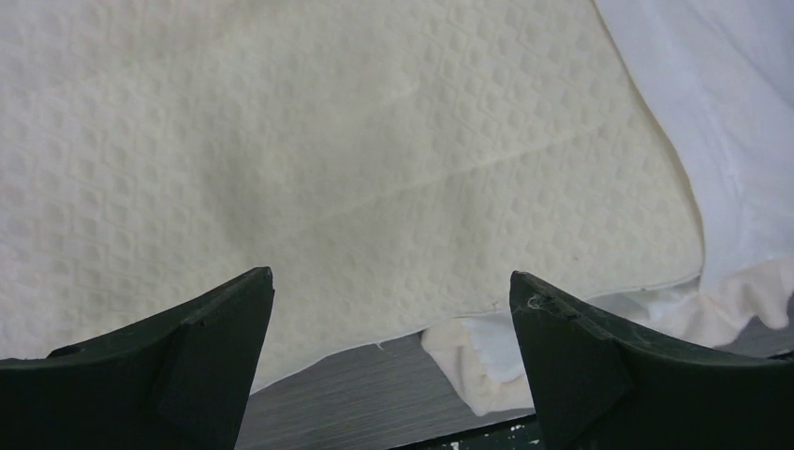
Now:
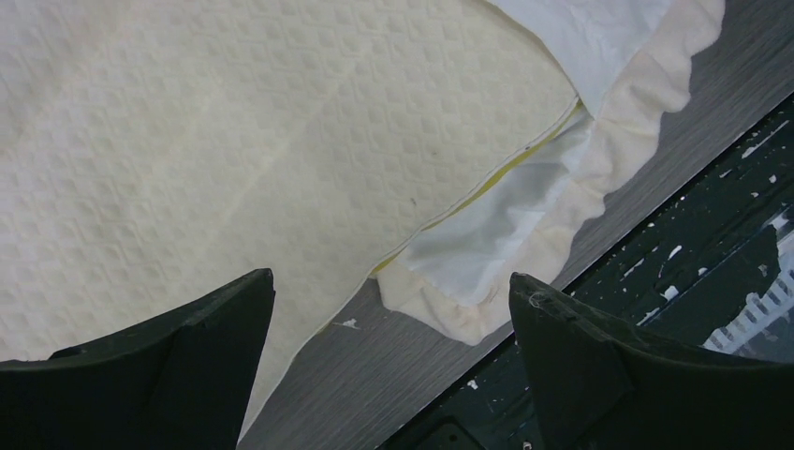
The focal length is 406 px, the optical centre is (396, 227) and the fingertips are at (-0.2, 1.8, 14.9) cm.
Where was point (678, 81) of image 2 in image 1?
[786, 302]
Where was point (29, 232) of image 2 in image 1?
[146, 146]
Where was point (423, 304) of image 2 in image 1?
[455, 358]
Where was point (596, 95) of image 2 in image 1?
[716, 276]
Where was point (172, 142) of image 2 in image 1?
[316, 123]
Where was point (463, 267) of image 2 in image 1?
[509, 346]
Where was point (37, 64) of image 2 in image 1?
out of view
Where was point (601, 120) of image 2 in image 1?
[703, 295]
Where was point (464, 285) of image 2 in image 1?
[503, 361]
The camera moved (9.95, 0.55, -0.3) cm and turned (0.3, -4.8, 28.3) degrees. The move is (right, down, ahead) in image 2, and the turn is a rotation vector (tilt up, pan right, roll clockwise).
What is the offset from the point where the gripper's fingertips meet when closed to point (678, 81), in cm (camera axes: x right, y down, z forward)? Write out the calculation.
Same point in image 1: (786, 302)
Lens distortion: small
Corrected for the turn = (786, 302) rotated by (-0.3, 4.8, -28.3) degrees = (844, 91)
Shift in x = 844 - 678 = 166 px
Pixels from centre = 844 - 396 = 448 px
Depth = (focal length * move right - pixels from centre * move ahead) / shift = (406 * 9.95 - 448 * (-0.3)) / 166 = (4039.7 - (-134.4)) / 166 = 4174.1 / 166 = 25.1 cm
Right of the camera ≈ 17.7 cm
Down from the camera ≈ -9.2 cm
From the fingertips = (right, down, depth) - fingertips = (17.7, -9.2, 25.1) - (-0.2, 1.8, 14.9) = (17.9, -11.0, 10.2) cm
Is that point where the fingertips would close? no
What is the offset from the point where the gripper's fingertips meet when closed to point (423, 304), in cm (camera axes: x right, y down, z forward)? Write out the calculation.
Same point in image 1: (455, 358)
Lens distortion: small
Corrected for the turn = (455, 358) rotated by (-0.3, 4.8, -28.3) degrees = (546, 310)
Shift in x = 546 - 423 = 123 px
Pixels from centre = 546 - 396 = 150 px
Depth = (focal length * move right - pixels from centre * move ahead) / shift = (406 * 9.95 - 150 * (-0.3)) / 123 = (4039.7 - (-45)) / 123 = 4084.7 / 123 = 33.2 cm
Right of the camera = (x - centre x) * depth / focal length = (423 - 396) * 33.2 / 406 = 2.2 cm
Down from the camera = (y - centre y) * depth / focal length = (304 - 227) * 33.2 / 406 = 6.3 cm
From the fingertips = (right, down, depth) - fingertips = (2.2, 6.3, 33.2) - (-0.2, 1.8, 14.9) = (2.4, 4.5, 18.3) cm
Is that point where the fingertips would close? no
